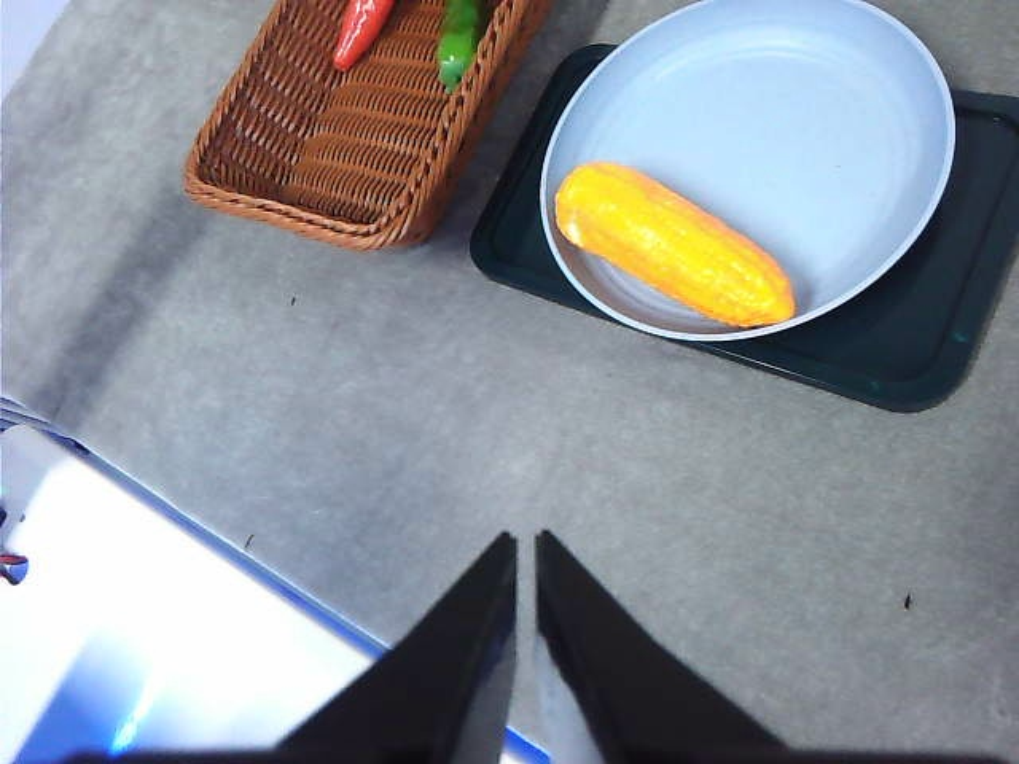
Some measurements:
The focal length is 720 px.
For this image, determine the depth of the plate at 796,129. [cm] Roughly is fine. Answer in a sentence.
The plate at 796,129 has a depth from the camera of 38 cm.
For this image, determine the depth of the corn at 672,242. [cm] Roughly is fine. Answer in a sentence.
The corn at 672,242 has a depth from the camera of 33 cm.
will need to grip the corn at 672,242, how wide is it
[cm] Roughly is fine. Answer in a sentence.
Side to side, the width of the corn at 672,242 is about 4 cm.
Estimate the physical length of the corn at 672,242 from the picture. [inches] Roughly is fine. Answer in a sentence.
The span of the corn at 672,242 along its longest direction is 5 in.
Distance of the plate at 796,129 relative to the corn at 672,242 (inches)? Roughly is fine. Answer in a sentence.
distance from the corn at 672,242 to the plate at 796,129 is roughly 4 in
